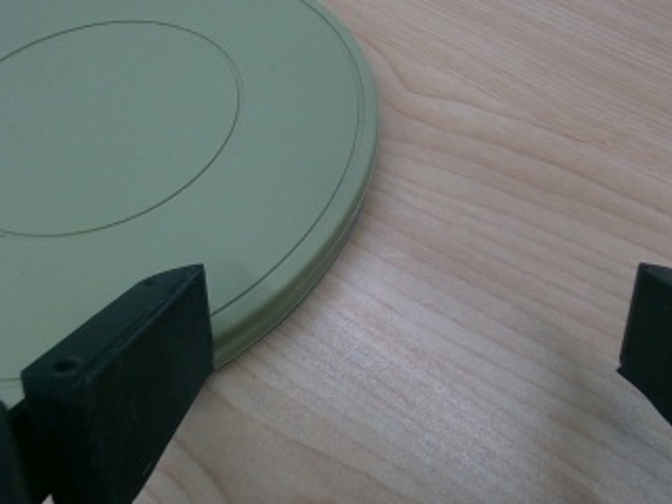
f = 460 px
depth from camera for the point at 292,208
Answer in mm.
118 mm.

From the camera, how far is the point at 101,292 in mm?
97 mm.

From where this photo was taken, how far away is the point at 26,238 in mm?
121 mm.

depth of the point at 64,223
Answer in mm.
122 mm.

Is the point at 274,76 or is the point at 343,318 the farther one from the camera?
The point at 274,76.

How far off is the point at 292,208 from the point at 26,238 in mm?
67 mm.

